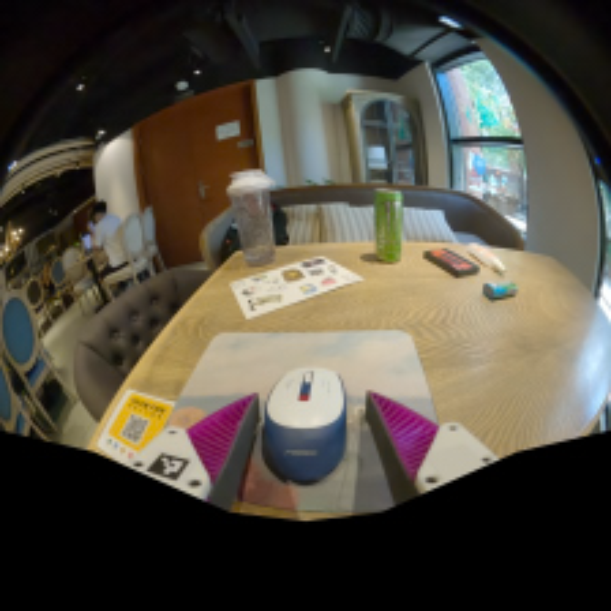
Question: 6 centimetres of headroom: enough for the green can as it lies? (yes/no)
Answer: no

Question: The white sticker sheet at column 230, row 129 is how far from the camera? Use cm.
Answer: ~234.0 centimetres

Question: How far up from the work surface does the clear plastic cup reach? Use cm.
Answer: ~20.2 centimetres

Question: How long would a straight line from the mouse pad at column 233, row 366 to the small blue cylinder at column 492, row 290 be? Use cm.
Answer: ~42.1 centimetres

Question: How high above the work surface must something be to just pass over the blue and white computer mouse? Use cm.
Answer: ~4.7 centimetres

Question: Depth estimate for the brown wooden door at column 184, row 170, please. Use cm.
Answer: ~254.3 centimetres

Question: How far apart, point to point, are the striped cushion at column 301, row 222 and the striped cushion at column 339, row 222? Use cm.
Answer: ~25.2 centimetres

